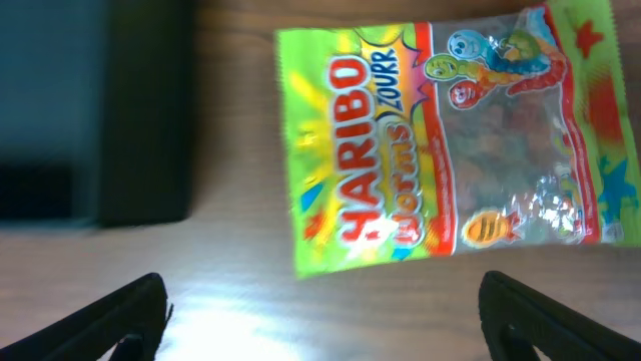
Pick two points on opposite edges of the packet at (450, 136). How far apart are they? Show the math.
True size ≈ 18.4 cm
Opposite edges: (286, 152), (628, 119)
Size in pixels = √((628 - 286)² + (152 - 119)²) = 344 px
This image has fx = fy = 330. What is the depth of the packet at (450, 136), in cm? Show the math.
Depth = focal length · true size / size in pixels = 330 · 18.4 / 344 = 17.7 cm
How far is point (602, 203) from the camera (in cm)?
17.0
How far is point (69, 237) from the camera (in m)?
0.202
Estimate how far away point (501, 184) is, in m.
0.173
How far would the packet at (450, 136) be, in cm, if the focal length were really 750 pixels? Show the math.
Depth = focal length · true size / size in pixels = 750 · 18.4 / 344 = 40.1 cm
